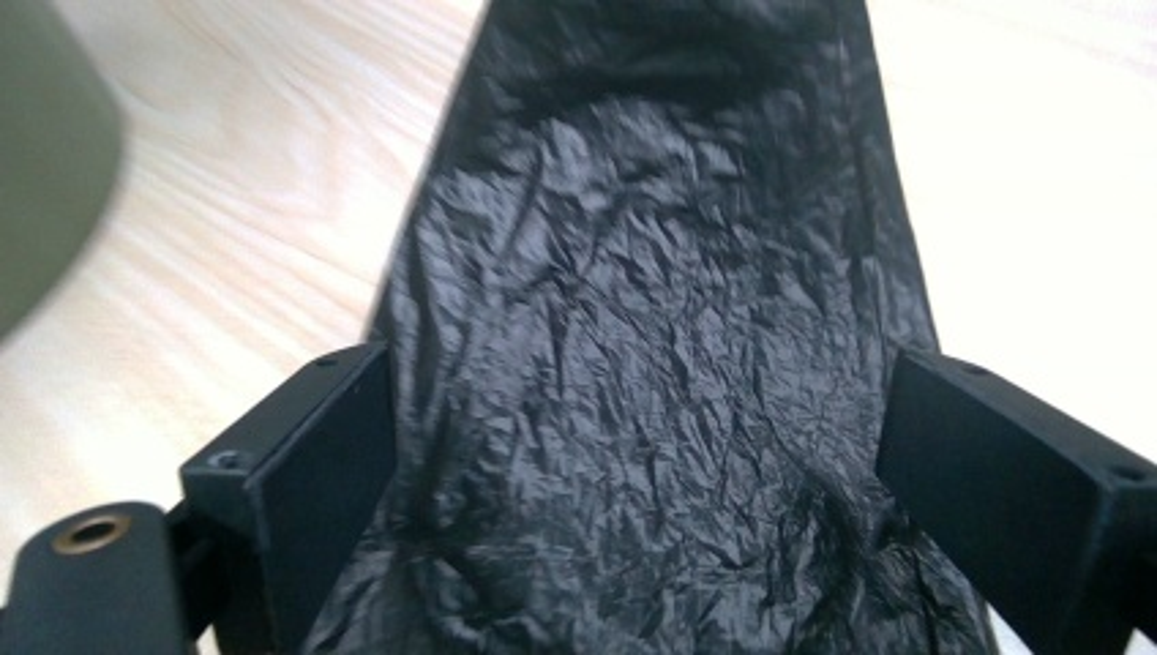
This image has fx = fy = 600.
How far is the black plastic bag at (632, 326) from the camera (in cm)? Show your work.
Actual size ≈ 12.0 cm
Edges: (375, 326), (931, 326)
Apparent size = 931 - 375 = 556 px
Distance = focal length * actual size / apparent size = 600 * 12.0 / 556 = 12.9 cm
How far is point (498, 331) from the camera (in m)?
0.128
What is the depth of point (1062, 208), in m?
0.145
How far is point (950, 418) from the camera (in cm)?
7.5
